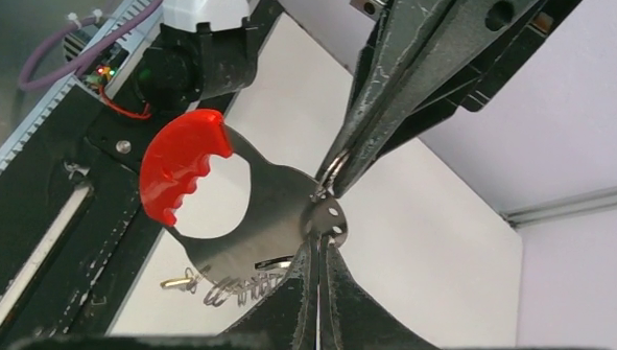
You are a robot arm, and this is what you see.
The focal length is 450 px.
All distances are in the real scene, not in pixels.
the spot at [515, 212] ↔ the spot at [189, 320] distance: 80 cm
the spot at [162, 94] camera range: 47 cm
the spot at [189, 320] camera range: 47 cm
the spot at [370, 144] depth estimate: 16 cm
depth order the spot at [603, 127] vs the spot at [515, 212] - farther: The spot at [515, 212]
the spot at [71, 308] depth (from camera): 41 cm
